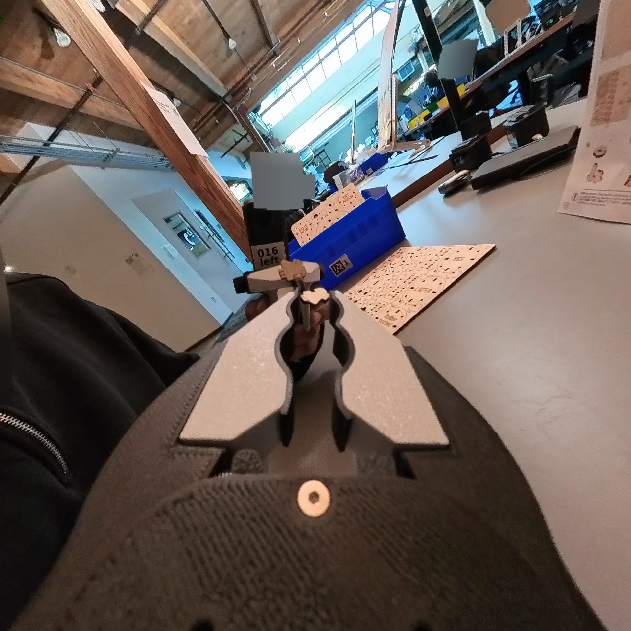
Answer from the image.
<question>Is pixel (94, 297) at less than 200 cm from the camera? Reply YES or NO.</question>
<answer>NO</answer>
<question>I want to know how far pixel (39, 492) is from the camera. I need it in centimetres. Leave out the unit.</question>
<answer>19.8</answer>
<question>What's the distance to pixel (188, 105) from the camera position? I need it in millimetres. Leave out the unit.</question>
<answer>4750</answer>
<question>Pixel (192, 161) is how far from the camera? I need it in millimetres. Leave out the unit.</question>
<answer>1736</answer>
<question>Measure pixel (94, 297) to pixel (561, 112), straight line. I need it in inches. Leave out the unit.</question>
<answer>201.5</answer>
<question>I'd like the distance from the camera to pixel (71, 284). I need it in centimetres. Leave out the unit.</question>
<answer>387.5</answer>
